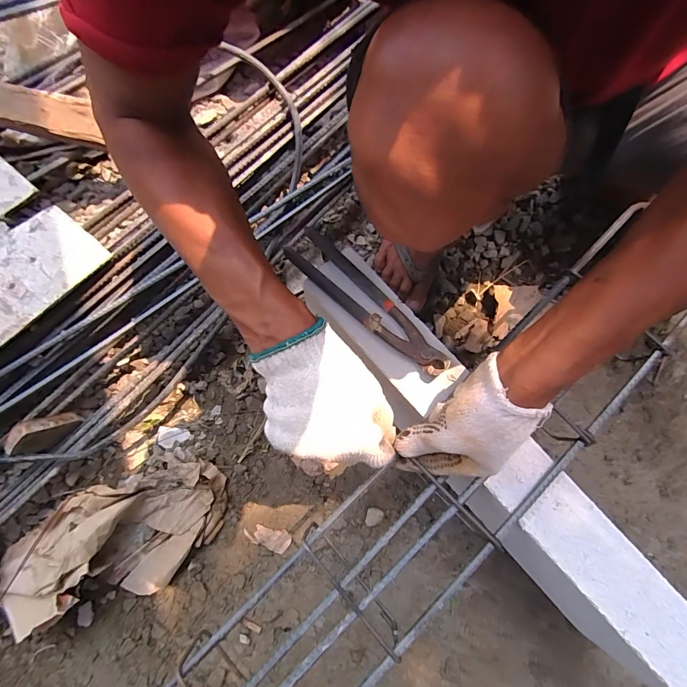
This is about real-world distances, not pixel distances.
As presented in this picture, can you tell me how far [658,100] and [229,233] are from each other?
46.9 cm

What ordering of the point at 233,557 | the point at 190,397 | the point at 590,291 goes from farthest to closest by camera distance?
the point at 190,397
the point at 233,557
the point at 590,291

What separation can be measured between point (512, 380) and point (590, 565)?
24.0cm

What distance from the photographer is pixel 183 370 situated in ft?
1.707

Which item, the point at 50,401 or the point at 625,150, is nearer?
the point at 625,150

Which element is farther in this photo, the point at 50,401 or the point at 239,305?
the point at 50,401

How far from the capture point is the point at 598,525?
365 millimetres

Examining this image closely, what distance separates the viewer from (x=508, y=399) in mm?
277

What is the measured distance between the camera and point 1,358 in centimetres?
44.9

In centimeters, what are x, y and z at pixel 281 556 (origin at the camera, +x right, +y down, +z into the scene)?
(-9.2, 32.0, 54.2)

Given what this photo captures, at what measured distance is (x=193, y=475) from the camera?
0.536 metres

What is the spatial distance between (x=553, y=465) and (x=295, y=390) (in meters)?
0.286

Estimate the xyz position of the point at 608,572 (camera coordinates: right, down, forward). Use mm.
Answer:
(268, 232, 352)

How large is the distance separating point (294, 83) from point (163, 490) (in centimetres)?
61.8

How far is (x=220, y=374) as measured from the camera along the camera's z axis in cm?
59.9

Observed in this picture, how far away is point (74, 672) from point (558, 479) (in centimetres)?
68.6

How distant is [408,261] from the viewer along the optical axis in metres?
0.583

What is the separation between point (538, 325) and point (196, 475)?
0.493m

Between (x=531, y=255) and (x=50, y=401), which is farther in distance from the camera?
(x=531, y=255)

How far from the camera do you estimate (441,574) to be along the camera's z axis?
1.778 feet

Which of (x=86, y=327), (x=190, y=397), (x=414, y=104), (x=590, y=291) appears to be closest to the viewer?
(x=414, y=104)

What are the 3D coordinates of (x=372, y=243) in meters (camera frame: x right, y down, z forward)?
(0.052, -0.174, 0.642)

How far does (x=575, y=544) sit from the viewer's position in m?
0.358
